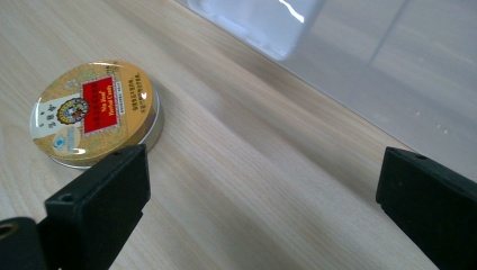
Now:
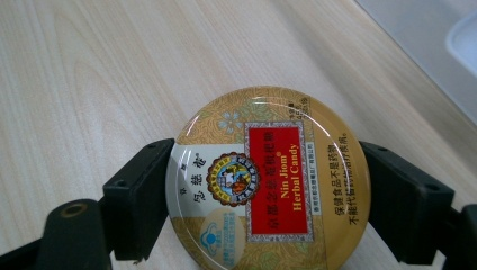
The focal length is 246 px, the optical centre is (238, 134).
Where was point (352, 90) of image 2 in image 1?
[193, 63]
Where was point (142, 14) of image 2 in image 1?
[34, 51]
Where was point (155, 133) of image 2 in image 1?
hidden
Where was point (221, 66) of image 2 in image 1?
hidden
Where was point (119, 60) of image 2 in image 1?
[17, 85]
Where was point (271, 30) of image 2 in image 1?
[133, 41]
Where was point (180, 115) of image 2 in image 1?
hidden
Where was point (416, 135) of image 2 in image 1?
[239, 79]
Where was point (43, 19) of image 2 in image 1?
out of view
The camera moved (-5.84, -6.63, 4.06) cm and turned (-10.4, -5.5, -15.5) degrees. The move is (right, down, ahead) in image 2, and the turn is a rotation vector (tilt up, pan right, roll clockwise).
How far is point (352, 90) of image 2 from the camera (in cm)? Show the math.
Same point in image 1: (193, 63)
Lens distortion: small
Without the rotation = (193, 63) rotated by (10.4, 5.5, 15.5) degrees = (242, 6)
Shift in x = 242 - 352 = -110 px
Pixels from centre = 242 - 238 = 4 px
Depth = (focal length * move right - pixels from centre * move ahead) / shift = (246 * (-5.84) - 4 * 4.06) / (-110) = (-1436.64 - 16.24) / (-110) = -1452.88 / (-110) = 13.2 cm
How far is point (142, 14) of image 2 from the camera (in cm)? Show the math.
Same point in image 1: (34, 51)
Lens distortion: small
Without the rotation = (34, 51) rotated by (10.4, 5.5, 15.5) degrees = (89, -46)
Shift in y = -46 - 14 = -60 px
Pixels from centre = -46 - 134 = -180 px
Depth = (focal length * move down - pixels from centre * move ahead) / shift = (246 * (-6.63) - (-180) * 4.06) / (-60) = (-1630.98 - (-730.8)) / (-60) = -900.18 / (-60) = 15.0 cm
